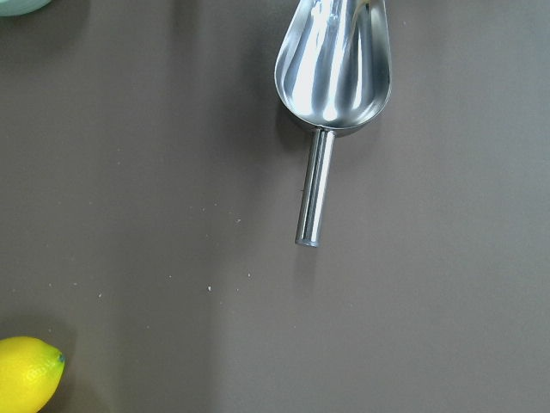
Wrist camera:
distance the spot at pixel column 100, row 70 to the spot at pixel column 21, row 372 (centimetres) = 26
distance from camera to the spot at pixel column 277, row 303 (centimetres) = 36
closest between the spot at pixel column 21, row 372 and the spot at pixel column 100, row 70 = spot at pixel column 21, row 372
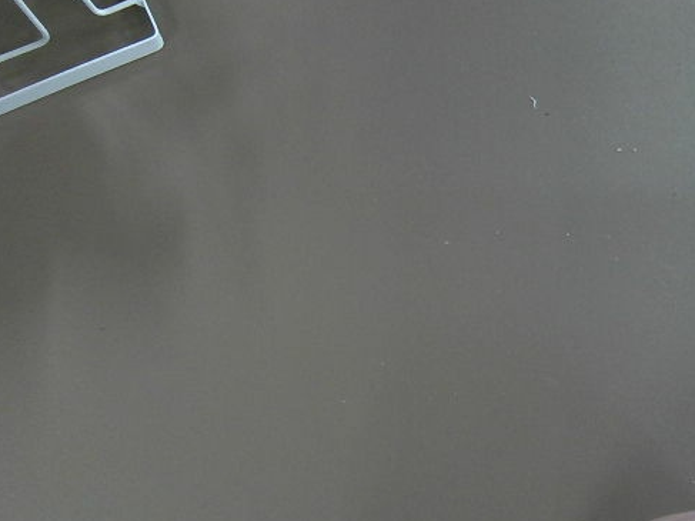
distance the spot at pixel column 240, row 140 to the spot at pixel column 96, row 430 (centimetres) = 18
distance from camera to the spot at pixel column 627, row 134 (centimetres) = 40
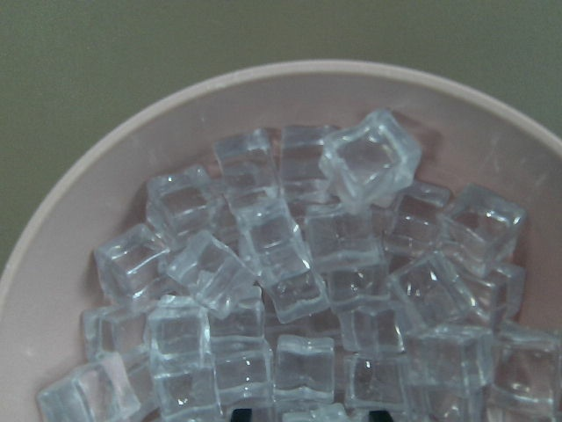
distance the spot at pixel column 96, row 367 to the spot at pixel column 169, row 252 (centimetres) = 4
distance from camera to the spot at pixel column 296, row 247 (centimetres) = 15
